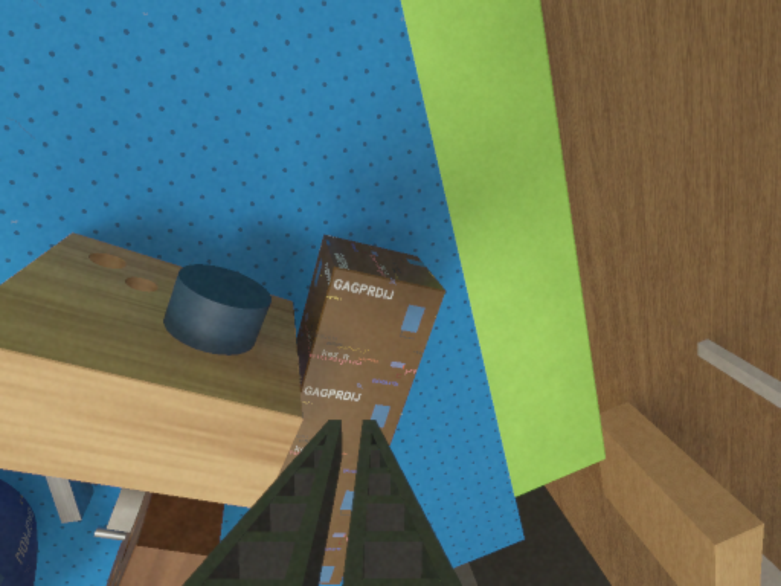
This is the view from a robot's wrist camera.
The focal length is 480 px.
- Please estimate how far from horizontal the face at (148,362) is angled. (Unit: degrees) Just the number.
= 90
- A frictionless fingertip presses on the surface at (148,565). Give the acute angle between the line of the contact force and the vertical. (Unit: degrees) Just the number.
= 0
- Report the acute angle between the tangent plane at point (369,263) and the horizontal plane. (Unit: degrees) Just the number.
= 90
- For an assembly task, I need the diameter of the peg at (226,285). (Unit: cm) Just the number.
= 4
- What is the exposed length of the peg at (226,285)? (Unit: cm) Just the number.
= 2
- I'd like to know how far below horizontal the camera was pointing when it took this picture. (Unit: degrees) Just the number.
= 64
